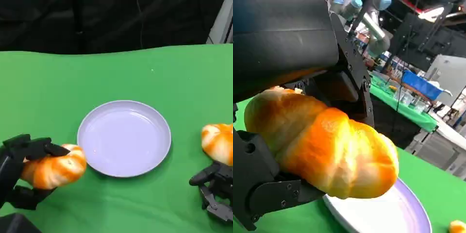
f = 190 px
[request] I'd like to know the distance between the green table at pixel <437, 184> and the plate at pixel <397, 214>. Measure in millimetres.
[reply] Just about 272 mm.
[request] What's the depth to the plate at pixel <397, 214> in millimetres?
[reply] Its depth is about 306 mm.
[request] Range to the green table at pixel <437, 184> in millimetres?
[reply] I'd estimate 524 mm.
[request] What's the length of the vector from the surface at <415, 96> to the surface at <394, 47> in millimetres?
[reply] Around 1549 mm.
